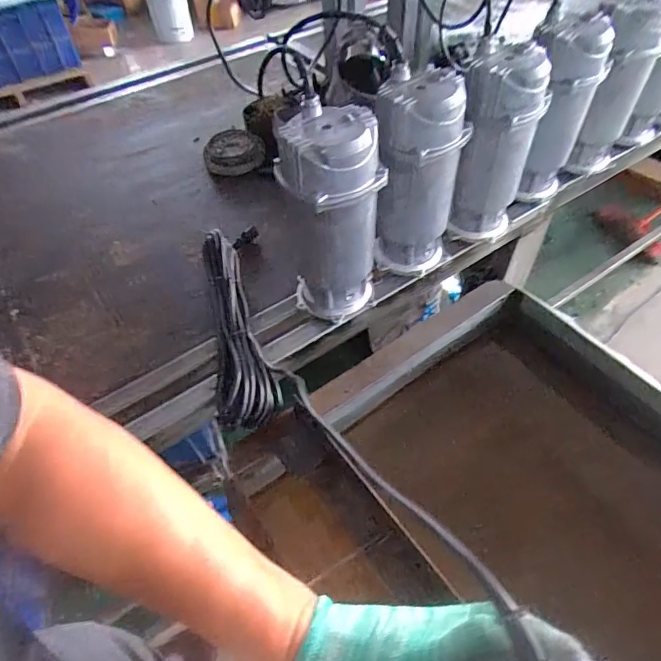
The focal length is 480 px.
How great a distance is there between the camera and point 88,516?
0.296 meters

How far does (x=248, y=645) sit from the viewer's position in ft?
0.963

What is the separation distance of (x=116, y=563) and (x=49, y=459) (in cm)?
7.8

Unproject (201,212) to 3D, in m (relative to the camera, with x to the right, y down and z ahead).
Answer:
(-0.269, -0.246, 0.990)

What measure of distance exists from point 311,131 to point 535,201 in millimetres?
565

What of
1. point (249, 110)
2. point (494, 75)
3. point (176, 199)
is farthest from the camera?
point (249, 110)

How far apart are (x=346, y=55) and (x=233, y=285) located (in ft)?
1.990

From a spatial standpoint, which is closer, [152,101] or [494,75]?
[494,75]

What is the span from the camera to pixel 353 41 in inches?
40.18

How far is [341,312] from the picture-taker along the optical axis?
2.527 feet

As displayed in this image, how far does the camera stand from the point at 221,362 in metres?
0.726

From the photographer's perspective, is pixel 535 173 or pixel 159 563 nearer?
pixel 159 563

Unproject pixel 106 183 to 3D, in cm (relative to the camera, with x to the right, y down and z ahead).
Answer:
(-53.2, -35.0, 113.3)

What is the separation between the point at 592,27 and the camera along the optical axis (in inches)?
29.75

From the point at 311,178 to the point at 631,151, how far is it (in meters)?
0.874

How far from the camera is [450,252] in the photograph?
89.9 cm

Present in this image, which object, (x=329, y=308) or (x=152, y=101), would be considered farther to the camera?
(x=152, y=101)

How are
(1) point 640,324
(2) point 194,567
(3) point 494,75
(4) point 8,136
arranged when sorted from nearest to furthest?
(2) point 194,567, (3) point 494,75, (4) point 8,136, (1) point 640,324

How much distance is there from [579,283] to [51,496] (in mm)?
1739

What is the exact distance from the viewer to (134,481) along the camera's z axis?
30.5 cm

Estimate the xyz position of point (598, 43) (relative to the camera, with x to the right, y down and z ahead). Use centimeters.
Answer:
(40.9, -43.8, 72.8)

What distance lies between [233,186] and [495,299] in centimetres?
64.5

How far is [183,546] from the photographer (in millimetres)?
301
